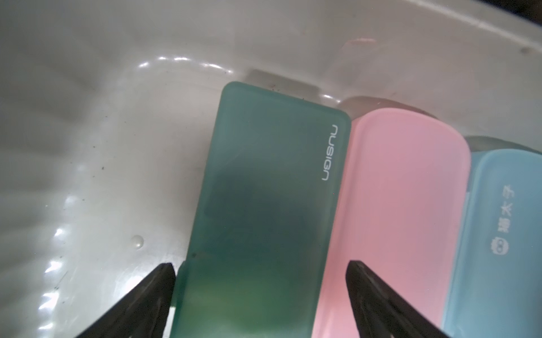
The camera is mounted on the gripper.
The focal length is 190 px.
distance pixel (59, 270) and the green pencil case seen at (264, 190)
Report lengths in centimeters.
12.0 centimeters
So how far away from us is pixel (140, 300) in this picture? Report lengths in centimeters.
7.0 centimeters
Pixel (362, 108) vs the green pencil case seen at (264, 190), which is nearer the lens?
the green pencil case seen at (264, 190)
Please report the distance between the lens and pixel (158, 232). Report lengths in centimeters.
11.0 centimeters
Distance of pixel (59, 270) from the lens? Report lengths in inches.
4.1 inches
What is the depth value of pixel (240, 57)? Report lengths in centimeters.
10.9 centimeters
